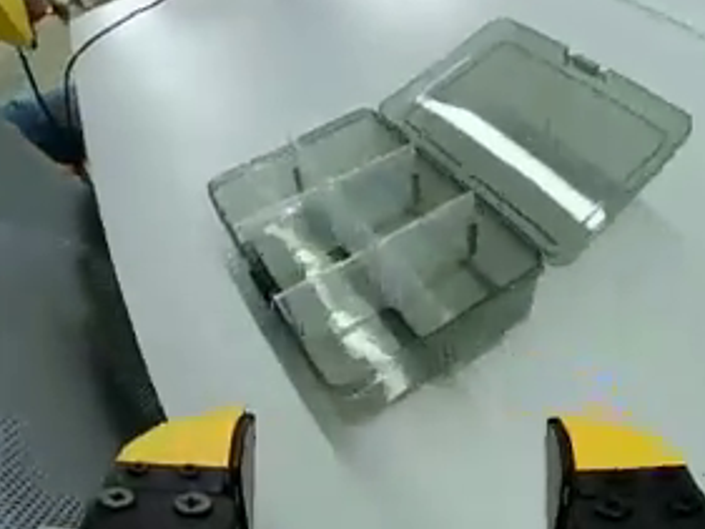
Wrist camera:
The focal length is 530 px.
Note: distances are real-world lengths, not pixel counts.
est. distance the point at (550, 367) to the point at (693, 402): 80 millimeters
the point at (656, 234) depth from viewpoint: 294 millimeters
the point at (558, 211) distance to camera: 260 millimeters
